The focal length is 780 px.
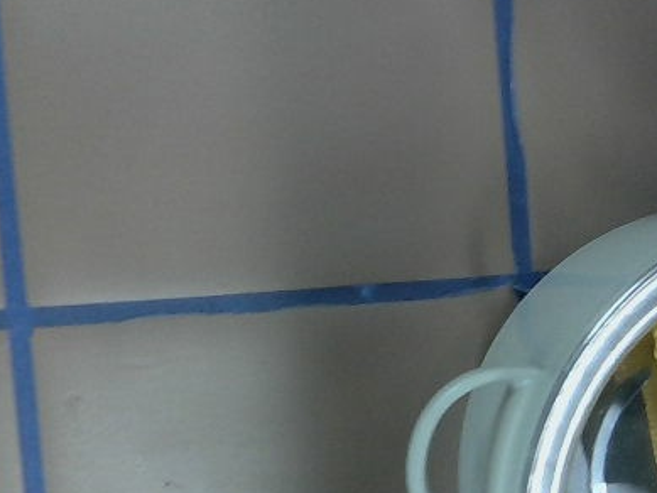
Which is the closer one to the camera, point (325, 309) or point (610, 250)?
point (610, 250)

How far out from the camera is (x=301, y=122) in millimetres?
397

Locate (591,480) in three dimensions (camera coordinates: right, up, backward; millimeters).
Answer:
(123, -109, -350)

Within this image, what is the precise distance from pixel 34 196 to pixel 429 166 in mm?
195

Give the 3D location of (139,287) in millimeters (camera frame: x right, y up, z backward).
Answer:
(-93, -21, -401)

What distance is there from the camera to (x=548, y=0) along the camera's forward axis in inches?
15.43

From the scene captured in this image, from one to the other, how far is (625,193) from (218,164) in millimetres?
206

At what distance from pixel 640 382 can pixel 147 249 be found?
24.6 cm

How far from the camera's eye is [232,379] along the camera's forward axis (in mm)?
400

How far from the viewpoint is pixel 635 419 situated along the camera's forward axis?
0.35m

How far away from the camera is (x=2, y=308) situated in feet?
1.32

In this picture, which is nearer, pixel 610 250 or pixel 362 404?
pixel 610 250

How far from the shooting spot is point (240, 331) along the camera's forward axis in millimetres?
399

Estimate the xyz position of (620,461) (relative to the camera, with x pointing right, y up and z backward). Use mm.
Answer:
(137, -101, -350)

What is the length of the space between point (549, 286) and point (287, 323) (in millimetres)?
132

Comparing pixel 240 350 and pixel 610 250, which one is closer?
pixel 610 250

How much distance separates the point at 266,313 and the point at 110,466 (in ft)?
0.36

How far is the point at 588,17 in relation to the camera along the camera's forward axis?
1.283 ft

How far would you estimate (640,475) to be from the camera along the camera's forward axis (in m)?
0.35

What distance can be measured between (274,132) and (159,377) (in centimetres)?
13.5

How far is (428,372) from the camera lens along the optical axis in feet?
1.30
